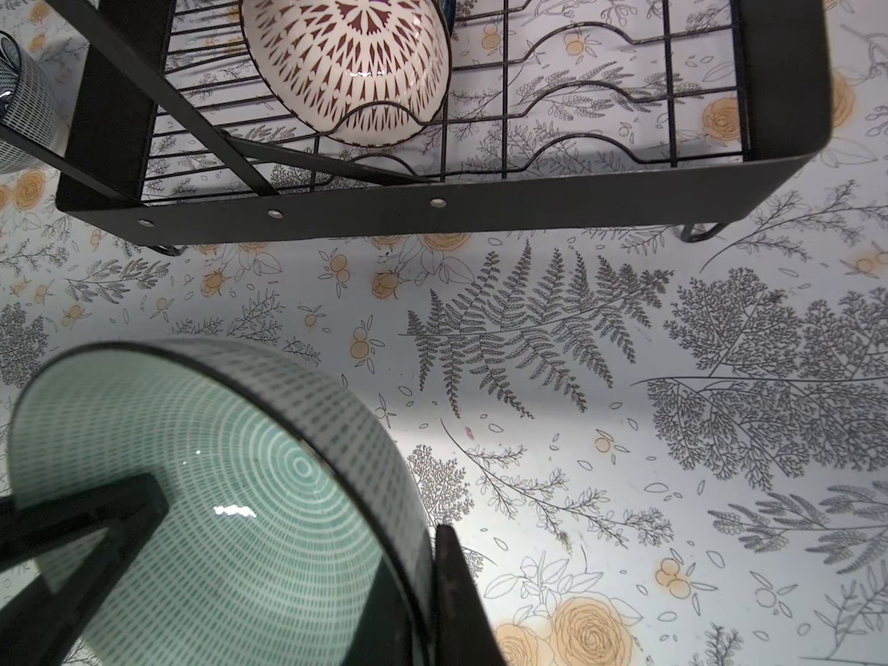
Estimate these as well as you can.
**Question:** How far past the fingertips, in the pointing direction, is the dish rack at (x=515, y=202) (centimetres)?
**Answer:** It's 12.9 centimetres.

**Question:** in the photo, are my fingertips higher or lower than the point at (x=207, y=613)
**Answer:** In the photo, the fingertips appear higher than the point at (x=207, y=613).

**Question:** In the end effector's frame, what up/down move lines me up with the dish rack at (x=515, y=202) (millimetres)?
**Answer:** It's 61 millimetres up in the gripper's frame.

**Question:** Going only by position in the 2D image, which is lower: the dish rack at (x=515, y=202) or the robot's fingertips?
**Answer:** In the 2D image, the robot's fingertips appear lower than the dish rack at (x=515, y=202).

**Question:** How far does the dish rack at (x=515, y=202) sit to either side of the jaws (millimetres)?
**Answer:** 47 millimetres right, approximately.

